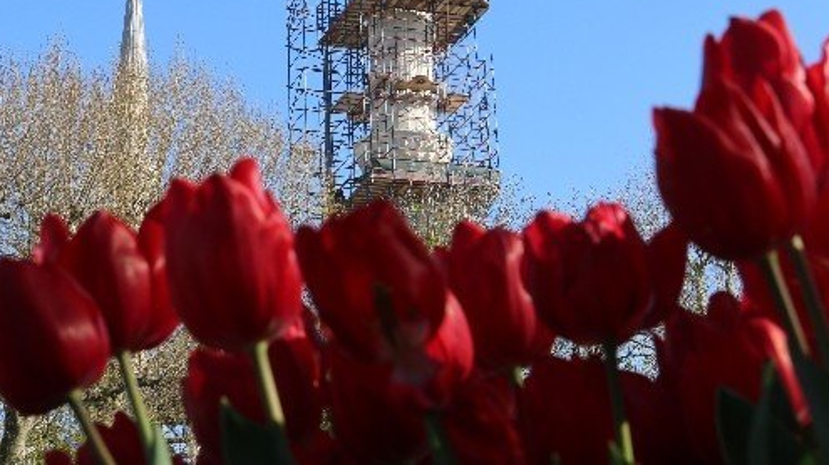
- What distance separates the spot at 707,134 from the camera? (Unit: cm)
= 61.0
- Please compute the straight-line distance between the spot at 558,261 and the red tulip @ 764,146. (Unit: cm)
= 12.3
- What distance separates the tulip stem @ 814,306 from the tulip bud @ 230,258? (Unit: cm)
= 19.4
